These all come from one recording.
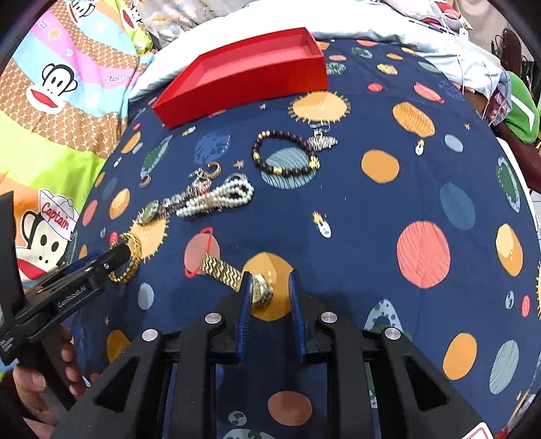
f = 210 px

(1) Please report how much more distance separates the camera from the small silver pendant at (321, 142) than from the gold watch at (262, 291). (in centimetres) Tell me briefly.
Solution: The gap is 4.4 centimetres.
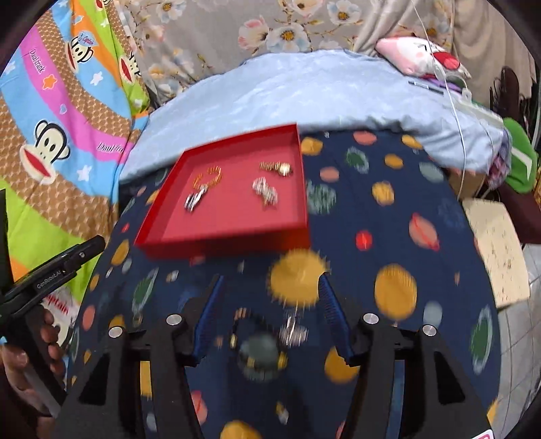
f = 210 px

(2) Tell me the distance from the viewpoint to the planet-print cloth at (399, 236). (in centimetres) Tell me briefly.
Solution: 22.0 centimetres, roughly.
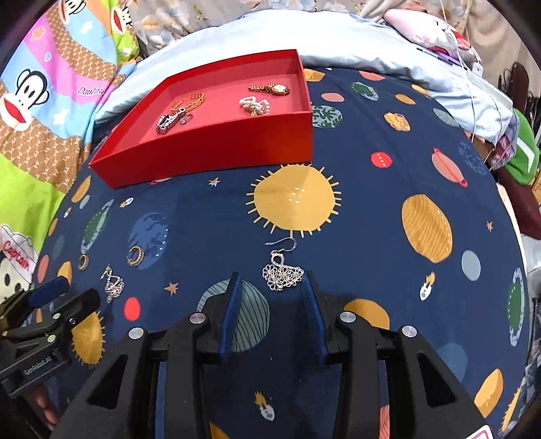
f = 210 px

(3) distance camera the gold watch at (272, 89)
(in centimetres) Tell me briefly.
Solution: 23.8 centimetres or so.
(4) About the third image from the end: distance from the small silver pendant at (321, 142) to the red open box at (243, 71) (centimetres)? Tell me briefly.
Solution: They're about 12.9 centimetres apart.
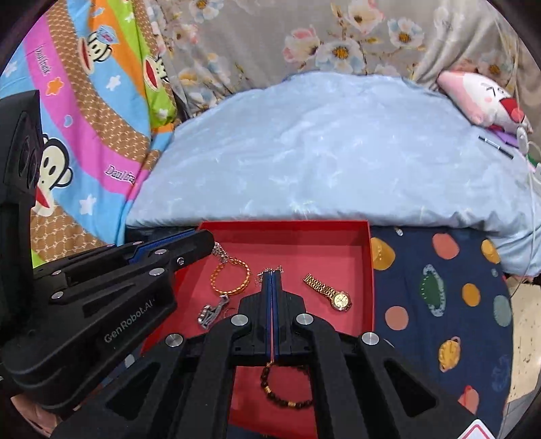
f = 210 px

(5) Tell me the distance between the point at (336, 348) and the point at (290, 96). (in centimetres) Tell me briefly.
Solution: Roughly 86.4 centimetres in a straight line.
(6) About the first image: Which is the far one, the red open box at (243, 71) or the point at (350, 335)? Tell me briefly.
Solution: The red open box at (243, 71) is deeper.
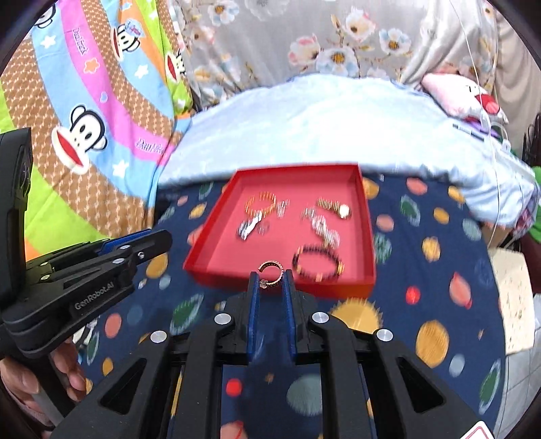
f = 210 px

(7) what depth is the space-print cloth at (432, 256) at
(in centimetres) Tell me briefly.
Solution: Maybe 24.0 centimetres.
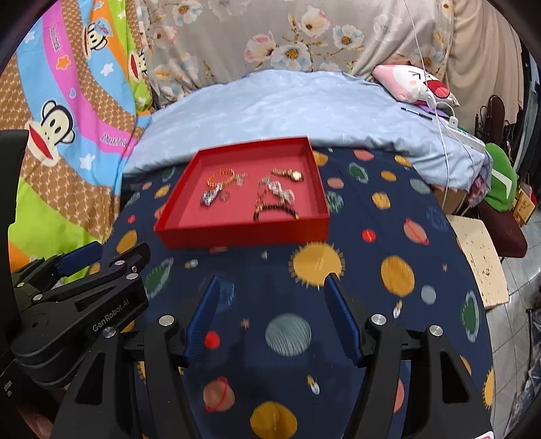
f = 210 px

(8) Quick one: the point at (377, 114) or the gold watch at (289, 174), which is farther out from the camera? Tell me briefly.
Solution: The point at (377, 114), I'd say.
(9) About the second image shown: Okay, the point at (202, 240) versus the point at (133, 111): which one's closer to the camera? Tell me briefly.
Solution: It looks like the point at (202, 240) is nearer.
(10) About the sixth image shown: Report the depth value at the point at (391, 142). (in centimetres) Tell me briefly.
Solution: Estimated at 42.0 centimetres.
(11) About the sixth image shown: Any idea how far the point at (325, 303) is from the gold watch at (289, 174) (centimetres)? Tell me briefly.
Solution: Somewhere around 24.5 centimetres.
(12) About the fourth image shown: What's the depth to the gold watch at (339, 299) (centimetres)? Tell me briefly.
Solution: Approximately 22.1 centimetres.
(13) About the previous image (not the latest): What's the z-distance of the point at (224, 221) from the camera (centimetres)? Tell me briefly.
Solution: Roughly 37.2 centimetres from the viewpoint.
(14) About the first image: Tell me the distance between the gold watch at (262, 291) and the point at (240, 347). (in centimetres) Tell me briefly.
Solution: Roughly 6.7 centimetres in a straight line.
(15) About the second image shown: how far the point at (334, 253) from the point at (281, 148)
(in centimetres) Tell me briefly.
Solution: About 24.6 centimetres.
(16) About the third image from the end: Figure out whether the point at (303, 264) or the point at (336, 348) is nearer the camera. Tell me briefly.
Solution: The point at (336, 348) is nearer the lens.
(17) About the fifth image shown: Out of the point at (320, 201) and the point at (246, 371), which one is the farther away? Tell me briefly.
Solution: It's the point at (320, 201).
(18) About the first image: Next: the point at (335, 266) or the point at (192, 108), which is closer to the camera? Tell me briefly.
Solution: The point at (335, 266) is in front.
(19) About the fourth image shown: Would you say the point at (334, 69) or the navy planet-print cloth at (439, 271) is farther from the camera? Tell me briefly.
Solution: I think the point at (334, 69).
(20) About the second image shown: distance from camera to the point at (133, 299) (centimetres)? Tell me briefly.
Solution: Roughly 25.8 centimetres.
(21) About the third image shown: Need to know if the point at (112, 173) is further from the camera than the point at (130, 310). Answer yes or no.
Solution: yes
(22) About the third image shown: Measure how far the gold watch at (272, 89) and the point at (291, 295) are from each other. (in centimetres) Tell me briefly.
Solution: Roughly 25.7 centimetres.
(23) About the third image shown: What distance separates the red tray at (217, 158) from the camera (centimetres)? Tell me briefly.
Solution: Maybe 16.9 centimetres.
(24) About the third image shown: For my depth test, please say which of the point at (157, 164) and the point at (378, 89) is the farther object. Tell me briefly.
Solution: The point at (378, 89) is further away.
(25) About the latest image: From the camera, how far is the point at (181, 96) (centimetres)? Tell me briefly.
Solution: Estimated at 100.3 centimetres.
